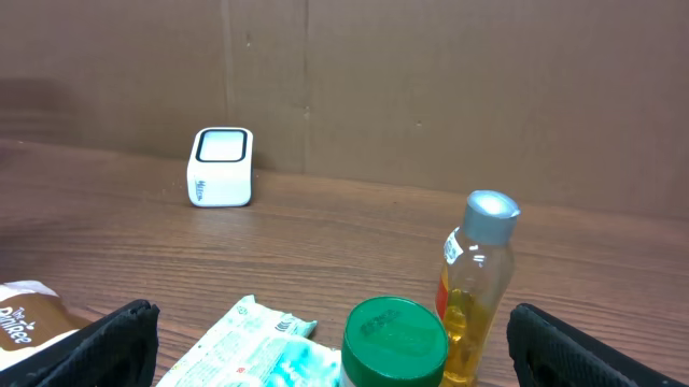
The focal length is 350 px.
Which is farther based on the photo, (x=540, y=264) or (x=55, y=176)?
(x=55, y=176)

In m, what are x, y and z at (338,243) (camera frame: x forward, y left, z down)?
(0.449, 0.004, 0.066)

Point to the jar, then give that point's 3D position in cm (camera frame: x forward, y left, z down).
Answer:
(395,343), at (20.7, -3.2, 9.0)

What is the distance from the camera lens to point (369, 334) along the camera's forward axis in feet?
0.696

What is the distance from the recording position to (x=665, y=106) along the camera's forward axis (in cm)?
50.2

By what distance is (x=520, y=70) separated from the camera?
0.516 meters

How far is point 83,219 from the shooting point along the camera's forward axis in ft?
1.532

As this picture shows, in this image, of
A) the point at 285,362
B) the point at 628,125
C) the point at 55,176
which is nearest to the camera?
the point at 285,362

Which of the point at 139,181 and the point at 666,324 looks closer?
the point at 666,324

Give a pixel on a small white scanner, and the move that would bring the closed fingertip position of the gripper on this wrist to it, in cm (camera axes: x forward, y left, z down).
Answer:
(222, 167), offset (40.8, 17.1, -7.1)

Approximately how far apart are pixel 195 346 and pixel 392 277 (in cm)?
21.3

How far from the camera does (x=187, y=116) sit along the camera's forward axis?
2.137ft

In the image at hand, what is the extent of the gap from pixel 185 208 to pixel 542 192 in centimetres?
57.2

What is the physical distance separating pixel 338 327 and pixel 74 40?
705mm

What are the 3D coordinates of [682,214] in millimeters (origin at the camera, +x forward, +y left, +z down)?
(557, -548, 36)

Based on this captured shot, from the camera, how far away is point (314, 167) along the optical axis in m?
0.644

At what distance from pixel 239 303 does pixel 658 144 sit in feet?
2.072

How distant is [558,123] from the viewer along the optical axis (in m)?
0.536

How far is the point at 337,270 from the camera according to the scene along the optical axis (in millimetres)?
401

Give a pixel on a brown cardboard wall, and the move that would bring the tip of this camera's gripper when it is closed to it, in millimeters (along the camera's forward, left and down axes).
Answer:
(432, 74), offset (447, -141, -217)
